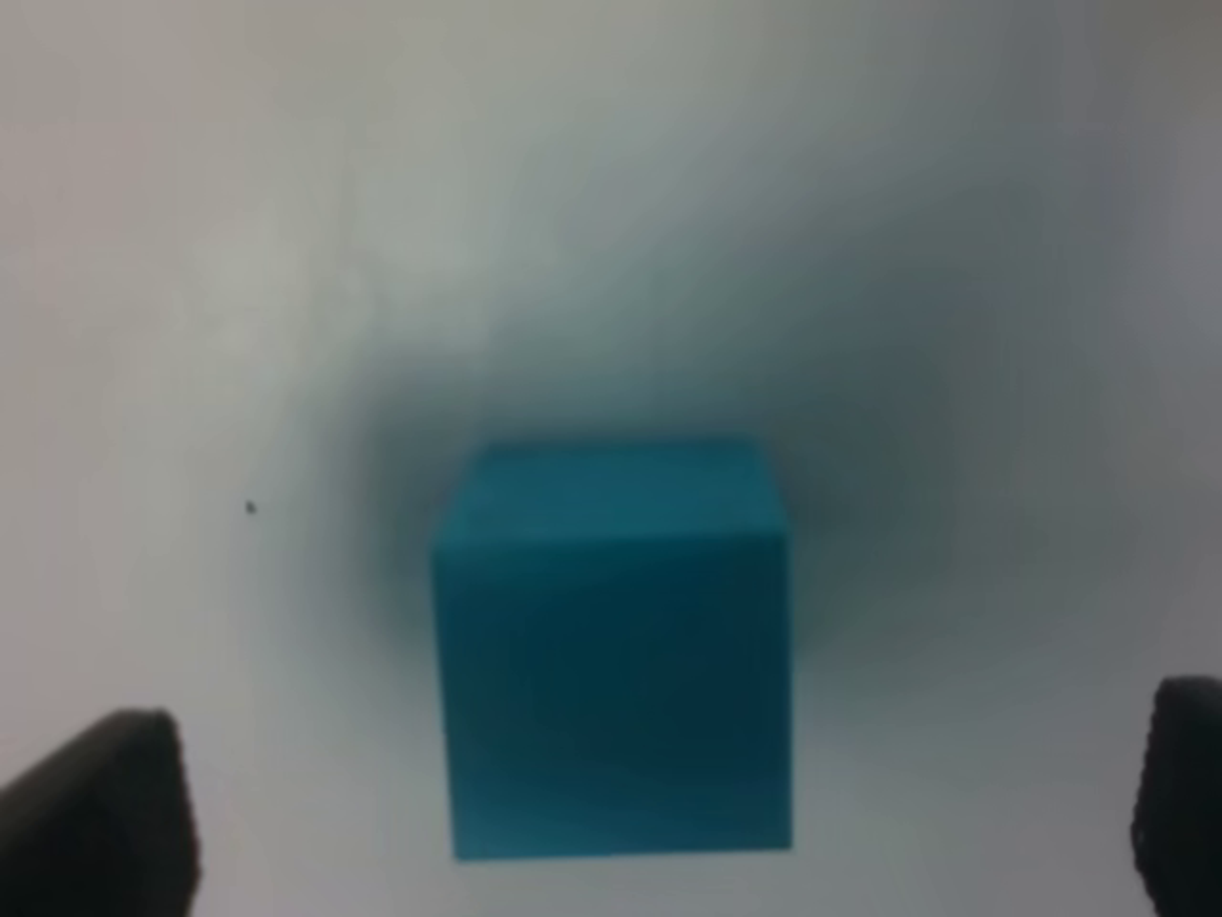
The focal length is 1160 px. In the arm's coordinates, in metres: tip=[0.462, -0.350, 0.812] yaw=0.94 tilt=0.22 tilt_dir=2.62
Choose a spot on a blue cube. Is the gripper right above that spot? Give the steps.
Blue cube: at (615, 648)
Spot straight below the gripper: (637, 721)
Offset right in the image ≈ -0.002 m
Offset up in the image ≈ 0.008 m
Image right, in the arm's axes = (cos(yaw), sin(yaw)) = (cos(0.94), sin(0.94)) = (0.590, 0.808)
Image up, in the arm's axes = (-sin(yaw), cos(yaw)) = (-0.808, 0.590)
Move = offset right × image right + offset up × image up = -0.002 × (0.590, 0.808) + 0.008 × (-0.808, 0.590) = (-0.008, 0.003) m
New position = tip + move = (0.462, -0.350) + (-0.008, 0.003) = (0.454, -0.347) m
Distance to move = √((-0.008)² + 0.003²) = 0.009 m
Lined up (within 0.02 m)? 0.009 < 0.02, so yes
